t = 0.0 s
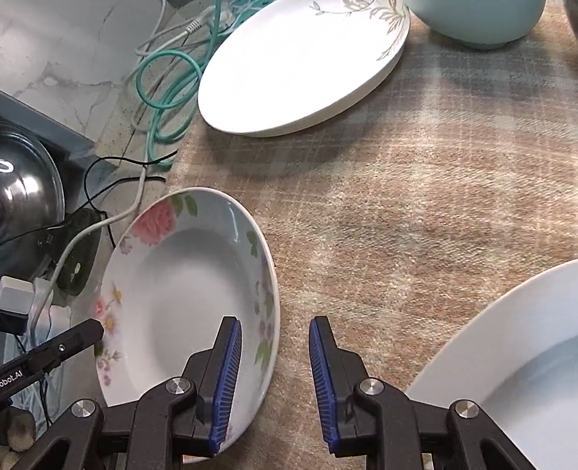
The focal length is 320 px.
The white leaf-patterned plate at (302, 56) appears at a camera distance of 23.9 cm.
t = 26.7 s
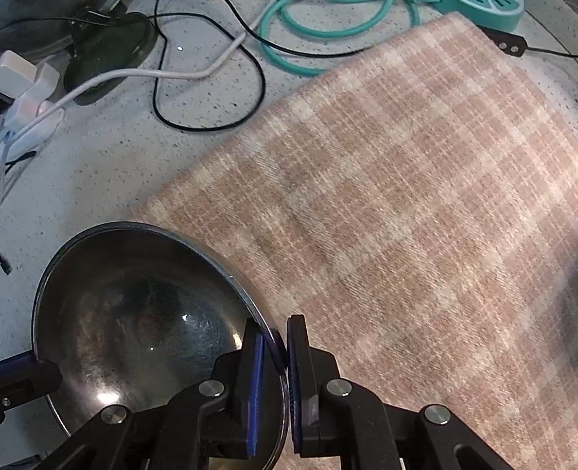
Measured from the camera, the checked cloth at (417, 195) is 17.9 cm away.
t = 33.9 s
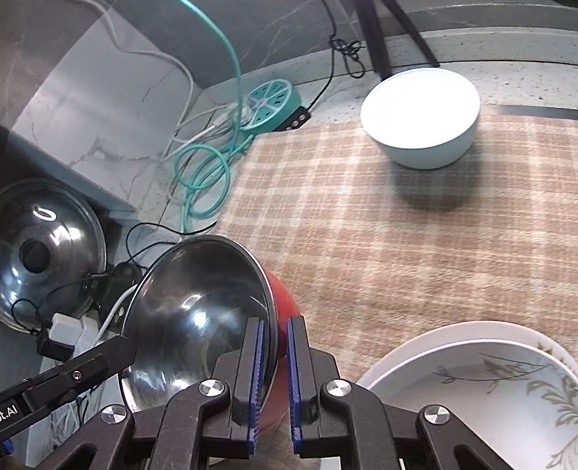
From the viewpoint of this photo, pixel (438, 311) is 22.2 cm away.
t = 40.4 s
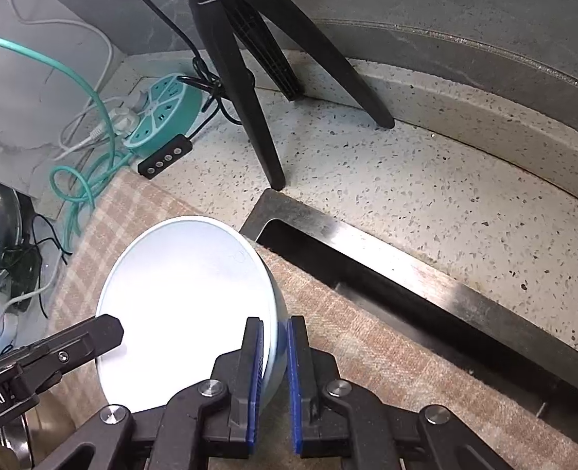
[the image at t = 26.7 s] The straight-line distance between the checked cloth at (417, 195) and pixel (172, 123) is 20.5 cm.
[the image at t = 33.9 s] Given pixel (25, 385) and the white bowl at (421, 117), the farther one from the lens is the white bowl at (421, 117).
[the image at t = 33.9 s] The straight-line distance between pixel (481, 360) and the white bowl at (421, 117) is 19.1 cm.
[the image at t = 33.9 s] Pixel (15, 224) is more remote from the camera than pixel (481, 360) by 29.7 cm.
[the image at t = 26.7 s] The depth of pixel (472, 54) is 18.8 cm.
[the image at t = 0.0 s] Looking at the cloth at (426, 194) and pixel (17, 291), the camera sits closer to the cloth at (426, 194).
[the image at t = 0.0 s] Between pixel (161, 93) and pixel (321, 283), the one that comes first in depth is pixel (321, 283).
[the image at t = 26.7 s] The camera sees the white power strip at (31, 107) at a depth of 25.5 cm.
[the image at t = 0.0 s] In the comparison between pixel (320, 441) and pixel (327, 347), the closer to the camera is pixel (327, 347).
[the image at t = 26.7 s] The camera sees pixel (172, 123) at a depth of 25.2 cm.
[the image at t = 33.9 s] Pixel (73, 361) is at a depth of 12.8 cm.
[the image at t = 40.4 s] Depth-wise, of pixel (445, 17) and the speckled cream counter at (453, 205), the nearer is pixel (445, 17).
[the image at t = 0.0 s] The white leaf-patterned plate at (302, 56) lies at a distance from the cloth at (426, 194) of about 16.6 cm.
